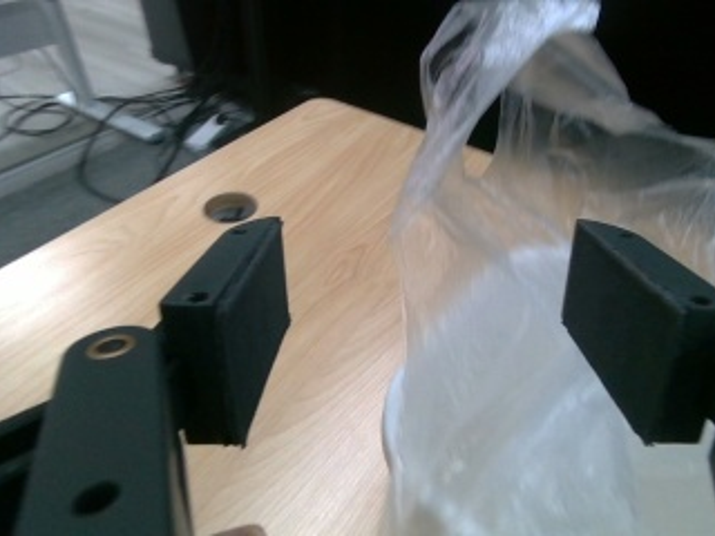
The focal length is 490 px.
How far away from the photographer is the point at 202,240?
43.0 centimetres

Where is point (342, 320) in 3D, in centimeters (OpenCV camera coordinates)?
(-1.0, 4.0, 36.8)

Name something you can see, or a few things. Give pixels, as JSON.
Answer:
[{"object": "plastic bag", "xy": [519, 318]}]

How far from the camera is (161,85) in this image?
78.23 inches

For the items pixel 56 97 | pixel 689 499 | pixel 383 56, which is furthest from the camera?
pixel 56 97

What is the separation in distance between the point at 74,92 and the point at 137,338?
2.083 meters

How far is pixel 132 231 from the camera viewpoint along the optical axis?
438 mm

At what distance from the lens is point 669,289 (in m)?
0.074

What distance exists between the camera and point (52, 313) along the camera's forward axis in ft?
1.204

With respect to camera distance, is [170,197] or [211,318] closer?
[211,318]

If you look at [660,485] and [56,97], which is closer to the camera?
[660,485]

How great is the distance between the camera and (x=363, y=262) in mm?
415

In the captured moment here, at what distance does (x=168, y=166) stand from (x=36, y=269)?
1.331 meters

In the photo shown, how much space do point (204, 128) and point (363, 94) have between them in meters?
0.650

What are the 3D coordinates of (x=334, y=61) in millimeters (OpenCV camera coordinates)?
(-67, -618, 1451)

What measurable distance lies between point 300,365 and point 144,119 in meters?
1.723

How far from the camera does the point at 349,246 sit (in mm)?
430

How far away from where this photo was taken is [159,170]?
1614mm
